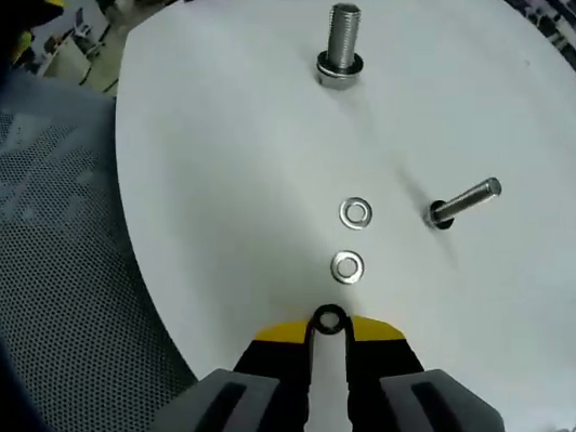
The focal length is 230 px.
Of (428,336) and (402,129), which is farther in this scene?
(402,129)

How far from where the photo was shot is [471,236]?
118mm

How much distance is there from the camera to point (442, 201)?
4.68 inches

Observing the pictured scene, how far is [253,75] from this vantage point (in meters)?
0.166

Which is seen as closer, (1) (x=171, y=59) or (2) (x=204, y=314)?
(2) (x=204, y=314)

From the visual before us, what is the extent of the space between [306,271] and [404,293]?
0.060 m

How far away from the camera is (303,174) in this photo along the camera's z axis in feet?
0.458

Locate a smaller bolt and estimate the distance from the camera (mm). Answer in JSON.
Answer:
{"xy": [462, 201], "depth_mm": 92}

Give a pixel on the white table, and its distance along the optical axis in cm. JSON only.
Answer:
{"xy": [227, 196], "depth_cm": 14.2}

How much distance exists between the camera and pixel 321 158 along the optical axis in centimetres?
14.1

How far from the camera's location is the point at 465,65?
0.152 metres

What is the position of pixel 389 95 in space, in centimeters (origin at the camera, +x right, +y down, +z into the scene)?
(7.5, -9.4, 14.8)

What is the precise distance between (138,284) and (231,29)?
268 mm

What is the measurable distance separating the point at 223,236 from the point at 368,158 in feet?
0.339

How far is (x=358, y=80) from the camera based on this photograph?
0.153m

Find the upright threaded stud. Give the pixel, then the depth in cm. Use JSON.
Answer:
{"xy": [342, 42], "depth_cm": 11.6}

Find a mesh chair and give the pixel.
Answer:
(43, 283)

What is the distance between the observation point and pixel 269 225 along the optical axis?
0.443 ft

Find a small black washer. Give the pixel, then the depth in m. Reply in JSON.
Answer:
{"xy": [329, 318], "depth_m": 0.119}

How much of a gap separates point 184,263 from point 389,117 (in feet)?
0.566

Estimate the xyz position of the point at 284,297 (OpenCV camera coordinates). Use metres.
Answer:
(-0.003, 0.046, 0.125)
